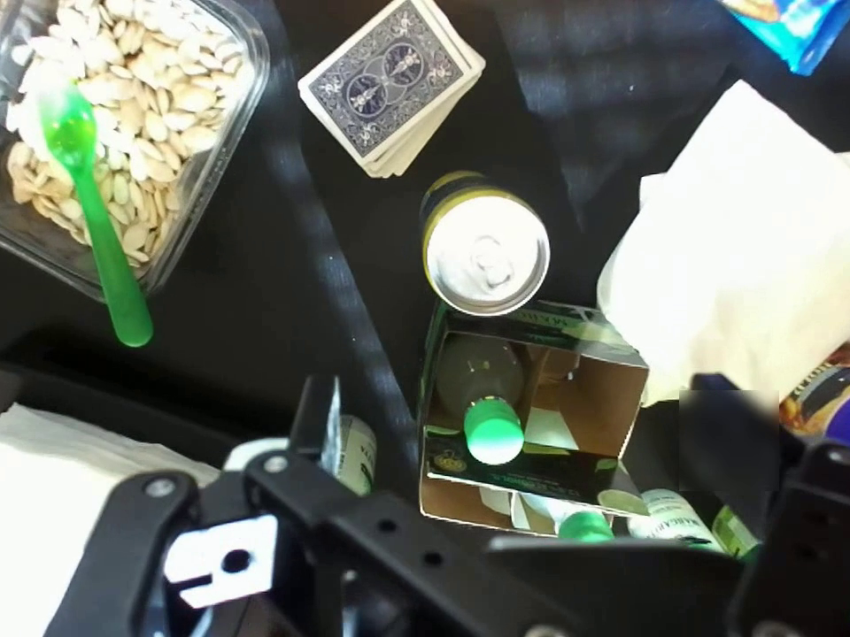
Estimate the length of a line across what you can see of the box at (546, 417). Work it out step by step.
Real span ~ 12.0 cm
Edges: (417, 417), (634, 418)
Span in the image = sqrt((634 - 417)**2 + (418 - 417)**2) = 217 px
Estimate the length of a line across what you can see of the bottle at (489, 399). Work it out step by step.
Real span ~ 4.3 cm
Edges: (439, 399), (518, 399)
Span in the image = 518 - 439 = 79 px
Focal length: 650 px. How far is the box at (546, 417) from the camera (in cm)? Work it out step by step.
Distance = focal length * real span / span in the image = 650 * 12.0 / 217 = 35.9 cm
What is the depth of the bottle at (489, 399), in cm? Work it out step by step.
Distance = focal length * real span / span in the image = 650 * 4.3 / 79 = 35.4 cm
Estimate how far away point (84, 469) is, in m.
0.403
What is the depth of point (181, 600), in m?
0.103
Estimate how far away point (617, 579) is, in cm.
8.9
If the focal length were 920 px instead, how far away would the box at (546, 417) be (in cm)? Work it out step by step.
Distance = focal length * real span / span in the image = 920 * 12.0 / 217 = 50.9 cm
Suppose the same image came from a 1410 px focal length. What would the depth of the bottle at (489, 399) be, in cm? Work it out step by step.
Distance = focal length * real span / span in the image = 1410 * 4.3 / 79 = 76.7 cm
